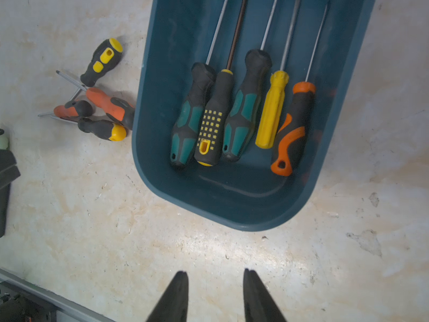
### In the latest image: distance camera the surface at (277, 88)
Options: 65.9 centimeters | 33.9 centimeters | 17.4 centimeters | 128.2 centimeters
17.4 centimeters

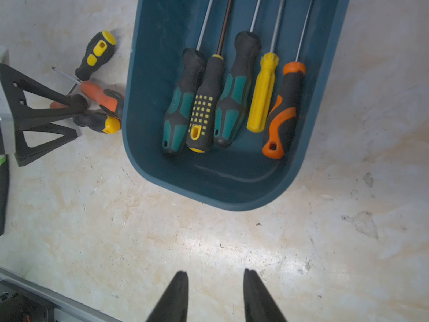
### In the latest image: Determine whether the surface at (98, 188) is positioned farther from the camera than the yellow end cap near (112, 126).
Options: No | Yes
Yes

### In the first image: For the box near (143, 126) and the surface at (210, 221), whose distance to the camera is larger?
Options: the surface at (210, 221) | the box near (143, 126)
the surface at (210, 221)

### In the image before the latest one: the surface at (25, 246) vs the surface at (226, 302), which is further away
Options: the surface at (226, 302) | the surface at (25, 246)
the surface at (25, 246)

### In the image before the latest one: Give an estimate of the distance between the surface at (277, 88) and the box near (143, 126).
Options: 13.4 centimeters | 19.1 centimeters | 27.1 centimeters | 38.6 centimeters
13.4 centimeters

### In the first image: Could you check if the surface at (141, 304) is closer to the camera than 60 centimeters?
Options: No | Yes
Yes

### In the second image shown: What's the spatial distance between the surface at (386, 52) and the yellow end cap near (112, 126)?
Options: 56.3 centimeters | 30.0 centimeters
30.0 centimeters

